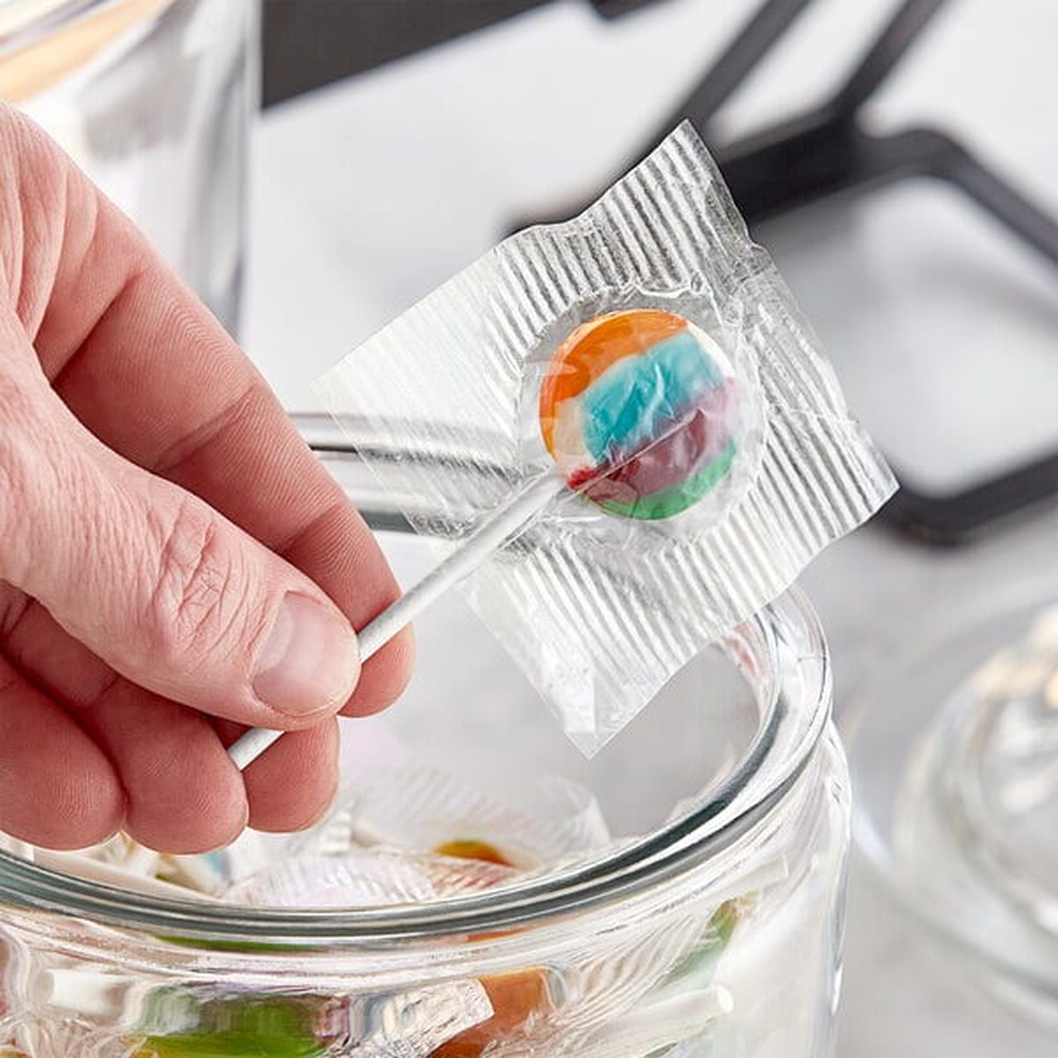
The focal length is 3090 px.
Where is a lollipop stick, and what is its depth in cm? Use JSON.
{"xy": [432, 588], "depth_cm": 41.4}
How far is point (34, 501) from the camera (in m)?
0.393
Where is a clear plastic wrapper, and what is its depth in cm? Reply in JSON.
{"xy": [616, 443], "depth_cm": 41.2}
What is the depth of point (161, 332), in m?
0.489
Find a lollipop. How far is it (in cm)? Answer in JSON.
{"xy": [598, 447], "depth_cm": 41.2}
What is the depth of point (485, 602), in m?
0.428
